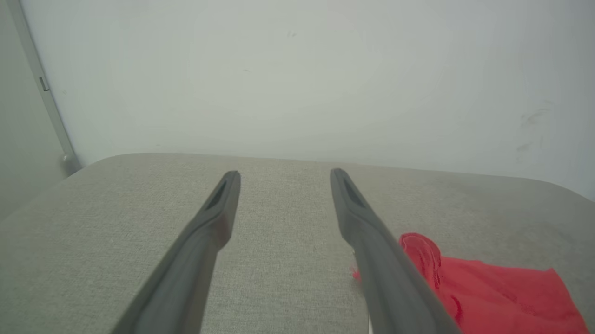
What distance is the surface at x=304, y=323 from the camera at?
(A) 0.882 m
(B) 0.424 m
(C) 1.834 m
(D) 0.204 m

(D) 0.204 m

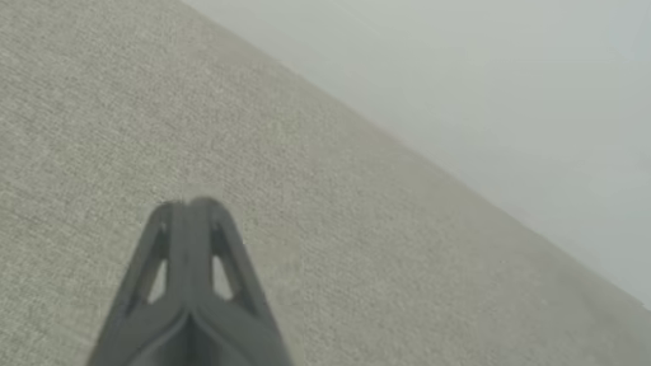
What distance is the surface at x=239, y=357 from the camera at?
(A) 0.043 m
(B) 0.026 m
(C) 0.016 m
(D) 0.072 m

(D) 0.072 m

